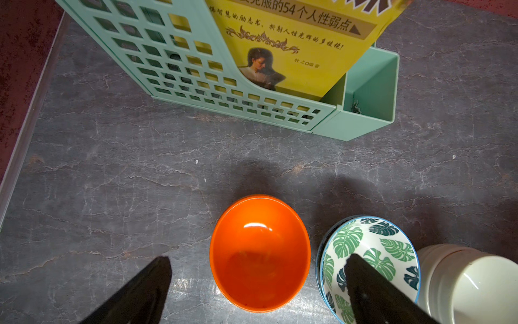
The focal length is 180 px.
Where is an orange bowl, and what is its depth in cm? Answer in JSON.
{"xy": [259, 242], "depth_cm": 24.2}
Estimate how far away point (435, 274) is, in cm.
21.6
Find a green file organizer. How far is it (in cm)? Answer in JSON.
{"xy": [175, 57], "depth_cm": 18.2}
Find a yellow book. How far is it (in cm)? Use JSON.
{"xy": [295, 44], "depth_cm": 15.4}
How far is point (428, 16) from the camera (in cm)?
33.6
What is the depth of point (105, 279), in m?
0.246
